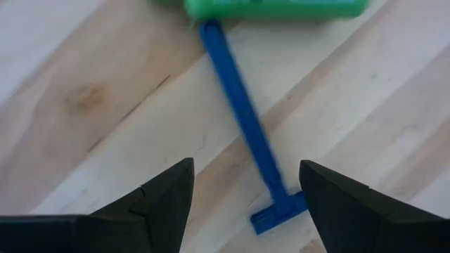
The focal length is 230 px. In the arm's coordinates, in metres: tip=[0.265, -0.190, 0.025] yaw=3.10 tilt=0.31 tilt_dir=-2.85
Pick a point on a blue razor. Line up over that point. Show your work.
Blue razor: pixel (247, 138)
Where the gripper would land: (234, 154)
Gap right in the picture: about 0.006 m
Gap up in the picture: about 0.011 m
Picture right, in the arm's axes = (cos(yaw), sin(yaw)) = (cos(3.10), sin(3.10)) = (-0.999, 0.042)
Picture up, in the arm's axes = (-sin(yaw), cos(yaw)) = (-0.042, -0.999)
Move = gap right * picture right + gap up * picture up = 0.006 * (-0.999, 0.042) + 0.011 * (-0.042, -0.999) = (-0.006, -0.011) m
Target = tip + move = (0.265, -0.190) + (-0.006, -0.011) = (0.259, -0.201) m
Distance to move = sqrt((-0.006)^2 + (-0.011)^2) = 0.013 m
Lined up already (within 0.02 m)? 0.013 < 0.02, so yes
